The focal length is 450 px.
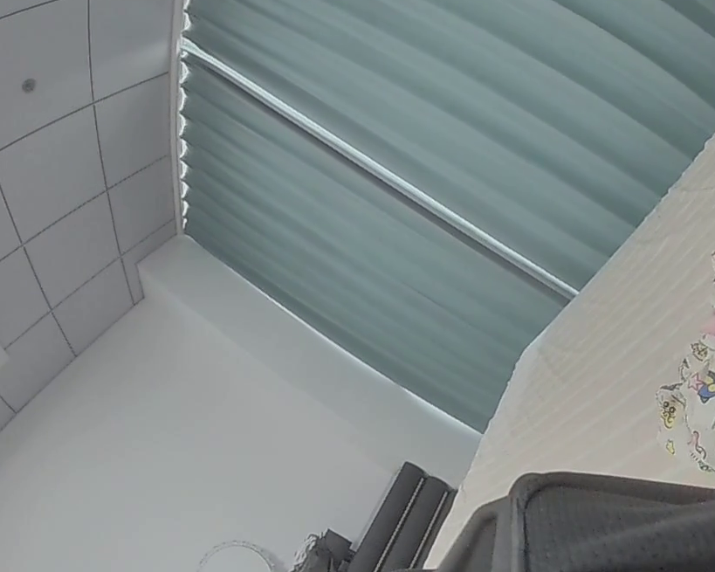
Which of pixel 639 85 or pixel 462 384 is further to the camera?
pixel 462 384

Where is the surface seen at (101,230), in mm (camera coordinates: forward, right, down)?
(2955, -1697, -339)

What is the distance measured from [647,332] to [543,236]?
3.870 ft

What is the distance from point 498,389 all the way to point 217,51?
256.9 centimetres

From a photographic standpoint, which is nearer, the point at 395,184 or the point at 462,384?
the point at 395,184

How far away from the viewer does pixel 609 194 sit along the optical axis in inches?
62.96

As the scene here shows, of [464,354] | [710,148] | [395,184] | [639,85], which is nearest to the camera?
[710,148]

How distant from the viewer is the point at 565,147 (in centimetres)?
160.4

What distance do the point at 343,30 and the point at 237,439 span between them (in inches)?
104.00

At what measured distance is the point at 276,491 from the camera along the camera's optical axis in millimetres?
3029

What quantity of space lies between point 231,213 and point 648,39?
271.7 cm

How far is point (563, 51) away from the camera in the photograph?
1.40 m

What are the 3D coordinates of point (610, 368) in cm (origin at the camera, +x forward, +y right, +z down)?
(89.0, 55.1, 19.2)

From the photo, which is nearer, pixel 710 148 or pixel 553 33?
pixel 710 148

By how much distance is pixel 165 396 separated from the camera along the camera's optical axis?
3.31 m

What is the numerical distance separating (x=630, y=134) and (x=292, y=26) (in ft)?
5.26

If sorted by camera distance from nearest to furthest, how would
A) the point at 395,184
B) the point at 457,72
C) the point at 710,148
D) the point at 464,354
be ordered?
the point at 710,148 < the point at 457,72 < the point at 395,184 < the point at 464,354

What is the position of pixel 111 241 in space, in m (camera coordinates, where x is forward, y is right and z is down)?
(3.107, -1.704, -0.282)

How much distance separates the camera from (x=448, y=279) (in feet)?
7.85

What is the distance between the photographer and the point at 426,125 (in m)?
1.92

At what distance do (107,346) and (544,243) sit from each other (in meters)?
3.22

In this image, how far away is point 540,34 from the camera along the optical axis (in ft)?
4.61

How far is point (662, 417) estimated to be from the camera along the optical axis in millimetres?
521
